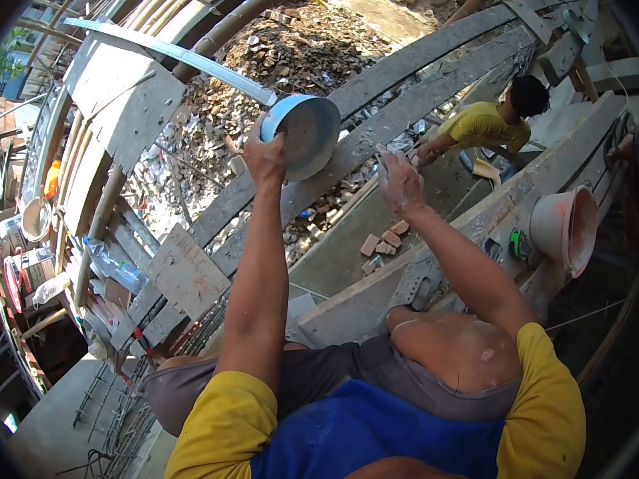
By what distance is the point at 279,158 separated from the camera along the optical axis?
14.38 inches

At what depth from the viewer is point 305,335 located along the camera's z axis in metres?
0.594

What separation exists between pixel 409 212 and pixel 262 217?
254 mm

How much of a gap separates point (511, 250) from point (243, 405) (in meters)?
0.670

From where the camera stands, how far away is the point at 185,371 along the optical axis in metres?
0.244

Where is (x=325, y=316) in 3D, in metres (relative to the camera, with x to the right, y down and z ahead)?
(0.015, 0.196, 0.603)

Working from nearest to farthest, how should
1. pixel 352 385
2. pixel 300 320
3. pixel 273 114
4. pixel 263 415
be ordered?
pixel 263 415, pixel 352 385, pixel 273 114, pixel 300 320

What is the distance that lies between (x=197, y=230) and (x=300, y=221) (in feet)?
6.323

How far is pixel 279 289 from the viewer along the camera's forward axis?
1.091ft

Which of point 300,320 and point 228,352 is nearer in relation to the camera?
point 228,352

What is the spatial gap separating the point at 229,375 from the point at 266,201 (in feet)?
0.805

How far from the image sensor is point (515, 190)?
489 millimetres

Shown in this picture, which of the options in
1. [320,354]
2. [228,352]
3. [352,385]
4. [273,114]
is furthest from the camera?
[320,354]

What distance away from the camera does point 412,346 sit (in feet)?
0.829

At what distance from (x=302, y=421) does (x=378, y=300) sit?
383 mm

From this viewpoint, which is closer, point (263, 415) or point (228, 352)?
point (263, 415)

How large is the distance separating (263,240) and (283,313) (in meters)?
0.106

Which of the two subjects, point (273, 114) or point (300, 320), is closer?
point (273, 114)

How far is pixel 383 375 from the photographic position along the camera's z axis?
266 millimetres

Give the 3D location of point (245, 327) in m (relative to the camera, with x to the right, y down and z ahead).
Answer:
(-0.094, 0.111, 0.289)

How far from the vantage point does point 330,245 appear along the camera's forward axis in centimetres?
244.4

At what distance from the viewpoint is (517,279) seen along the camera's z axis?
1.844 feet

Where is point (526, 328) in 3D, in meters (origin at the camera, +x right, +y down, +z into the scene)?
(0.216, 0.094, 0.176)
